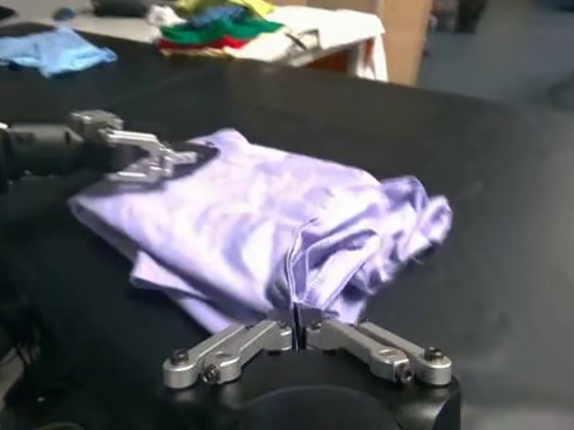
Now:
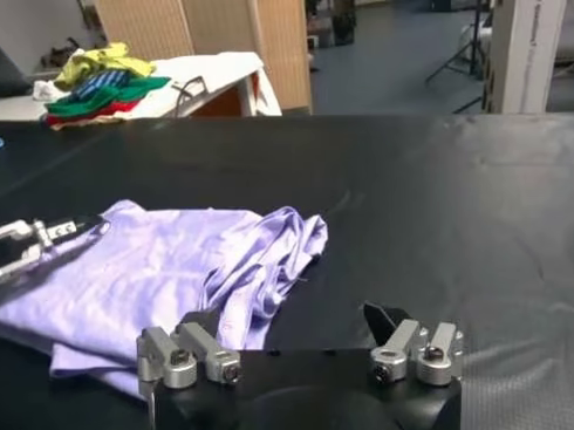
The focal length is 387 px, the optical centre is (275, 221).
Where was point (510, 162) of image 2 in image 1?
out of view
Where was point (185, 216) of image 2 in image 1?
[293, 159]
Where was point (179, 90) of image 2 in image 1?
[293, 39]
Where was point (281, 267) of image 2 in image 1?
[395, 243]
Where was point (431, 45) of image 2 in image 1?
[568, 49]
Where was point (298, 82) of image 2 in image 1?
[407, 61]
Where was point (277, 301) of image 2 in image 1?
[382, 278]
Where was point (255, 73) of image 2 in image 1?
[373, 38]
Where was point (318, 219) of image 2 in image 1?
[442, 201]
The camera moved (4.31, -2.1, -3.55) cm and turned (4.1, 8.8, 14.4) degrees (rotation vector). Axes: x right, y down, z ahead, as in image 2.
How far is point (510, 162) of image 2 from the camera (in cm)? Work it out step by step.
In image 1: out of view, so can't triangulate
Depth ~ 44.7 cm
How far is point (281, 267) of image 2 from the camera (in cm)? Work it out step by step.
In image 1: (395, 243)
Lens distortion: small
With the camera's turn undone = (395, 243) rotated by (-4.1, -8.8, -14.4) degrees = (338, 247)
Parallax in x = 338 - 281 = 57 px
Pixels from centre = 338 - 275 = 63 px
Depth = (focal length * move right - pixels from centre * move ahead) / parallax = (387 * 4.31 - 63 * (-3.55)) / 57 = (1667.97 - (-223.65)) / 57 = 1891.62 / 57 = 33.2 cm
